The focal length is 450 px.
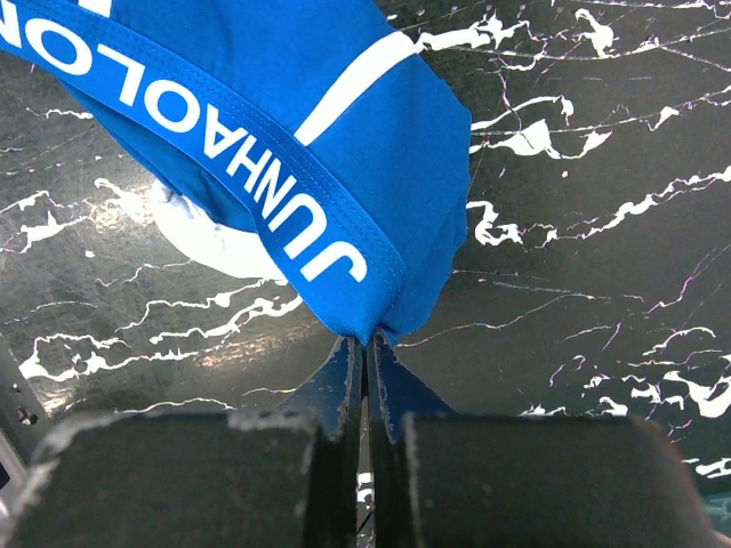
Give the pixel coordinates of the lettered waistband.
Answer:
(286, 182)

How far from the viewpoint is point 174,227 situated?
18.9cm

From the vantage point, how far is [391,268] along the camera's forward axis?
148 mm

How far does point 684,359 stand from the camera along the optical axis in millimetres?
239

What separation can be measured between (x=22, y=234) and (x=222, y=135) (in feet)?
0.34

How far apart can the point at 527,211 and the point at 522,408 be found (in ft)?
0.35

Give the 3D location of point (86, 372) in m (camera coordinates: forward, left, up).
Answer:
(0.211, 0.135, -0.045)

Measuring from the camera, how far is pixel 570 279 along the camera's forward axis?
0.22 metres

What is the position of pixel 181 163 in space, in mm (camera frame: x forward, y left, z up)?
(177, 75, 46)

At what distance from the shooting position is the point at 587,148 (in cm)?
19.9

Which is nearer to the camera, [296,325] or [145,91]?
[145,91]

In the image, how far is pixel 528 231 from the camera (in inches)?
8.20

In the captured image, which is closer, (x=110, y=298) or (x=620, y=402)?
(x=110, y=298)

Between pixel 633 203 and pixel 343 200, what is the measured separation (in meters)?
0.15

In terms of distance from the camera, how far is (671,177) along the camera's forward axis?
20.6 cm

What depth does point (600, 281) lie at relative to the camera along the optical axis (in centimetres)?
22.0

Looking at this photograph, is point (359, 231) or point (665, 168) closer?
point (359, 231)
